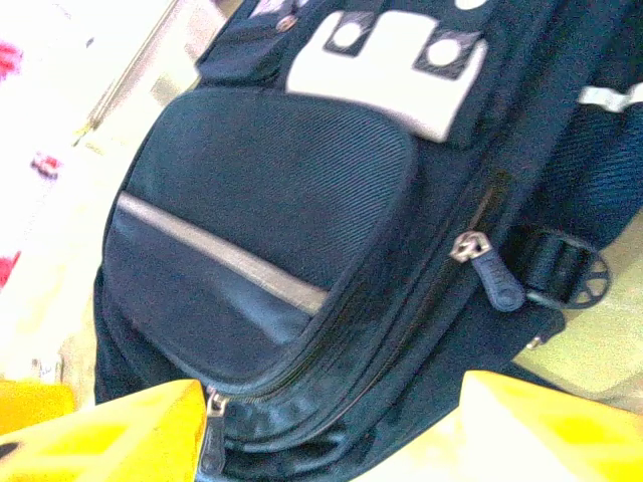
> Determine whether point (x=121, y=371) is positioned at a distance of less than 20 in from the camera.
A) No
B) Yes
B
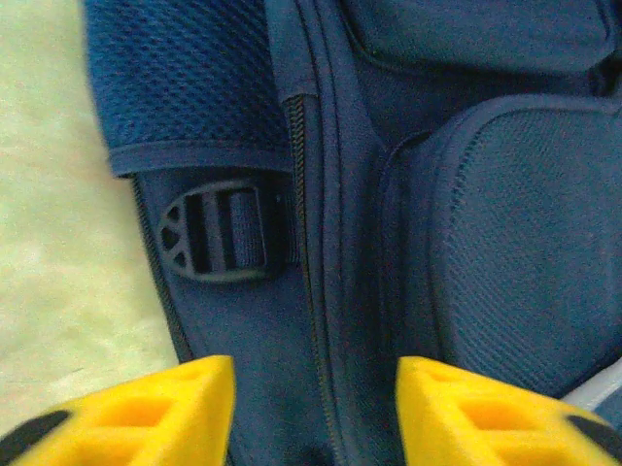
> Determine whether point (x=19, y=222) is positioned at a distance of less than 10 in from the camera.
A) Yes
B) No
A
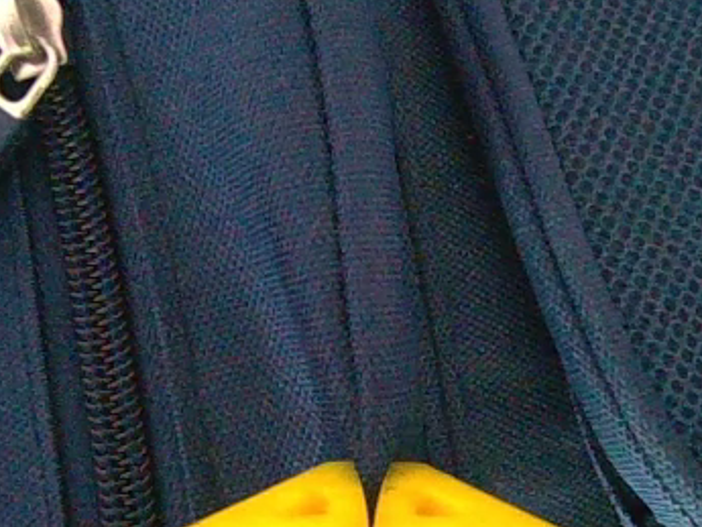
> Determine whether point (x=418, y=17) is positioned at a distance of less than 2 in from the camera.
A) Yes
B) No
B
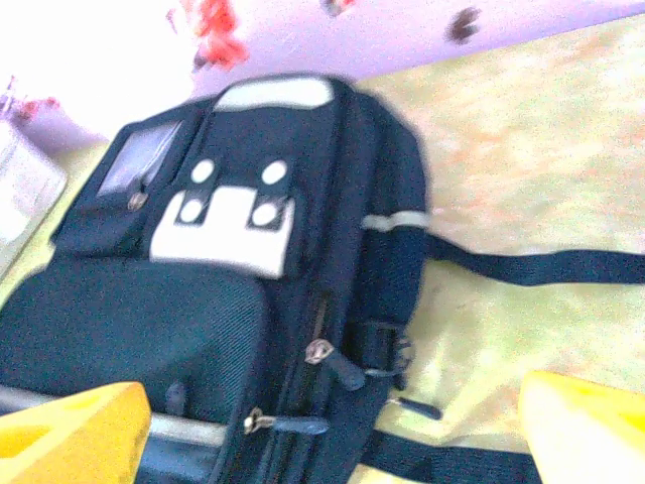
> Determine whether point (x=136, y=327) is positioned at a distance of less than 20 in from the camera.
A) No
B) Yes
B
